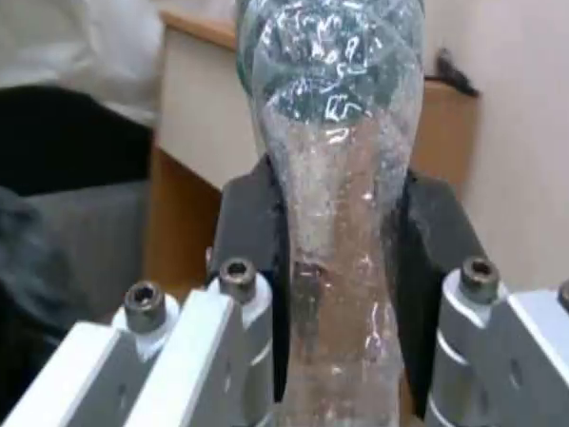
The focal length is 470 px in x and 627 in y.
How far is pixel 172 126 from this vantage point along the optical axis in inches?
27.83

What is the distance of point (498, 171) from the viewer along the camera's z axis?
703 millimetres

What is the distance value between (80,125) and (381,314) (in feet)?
2.405

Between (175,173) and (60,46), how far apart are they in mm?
236

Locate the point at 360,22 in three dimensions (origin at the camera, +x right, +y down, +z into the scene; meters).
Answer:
(0.018, -0.034, 0.108)

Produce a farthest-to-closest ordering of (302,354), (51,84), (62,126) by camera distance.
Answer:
1. (62,126)
2. (51,84)
3. (302,354)

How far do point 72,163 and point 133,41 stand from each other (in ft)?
0.591

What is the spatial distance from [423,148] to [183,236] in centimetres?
44.1

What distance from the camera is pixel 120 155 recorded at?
0.811 metres

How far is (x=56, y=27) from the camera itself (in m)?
0.588

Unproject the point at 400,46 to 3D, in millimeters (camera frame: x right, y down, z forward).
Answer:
(28, -30, 110)

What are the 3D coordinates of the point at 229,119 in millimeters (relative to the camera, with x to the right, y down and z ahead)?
(-72, -94, 609)

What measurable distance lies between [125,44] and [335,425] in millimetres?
740

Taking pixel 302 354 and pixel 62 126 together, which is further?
pixel 62 126

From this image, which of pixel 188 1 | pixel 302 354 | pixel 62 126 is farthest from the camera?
pixel 188 1

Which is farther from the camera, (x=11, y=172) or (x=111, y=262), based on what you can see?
(x=111, y=262)

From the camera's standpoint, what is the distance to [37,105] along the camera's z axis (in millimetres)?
681

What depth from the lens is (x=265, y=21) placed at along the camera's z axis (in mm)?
114

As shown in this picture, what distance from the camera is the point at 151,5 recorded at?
77.4 centimetres

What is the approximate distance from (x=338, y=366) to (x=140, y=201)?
0.798 m

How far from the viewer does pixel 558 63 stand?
0.636m

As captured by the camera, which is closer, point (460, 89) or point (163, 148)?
point (460, 89)

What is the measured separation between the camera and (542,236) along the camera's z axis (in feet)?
2.184
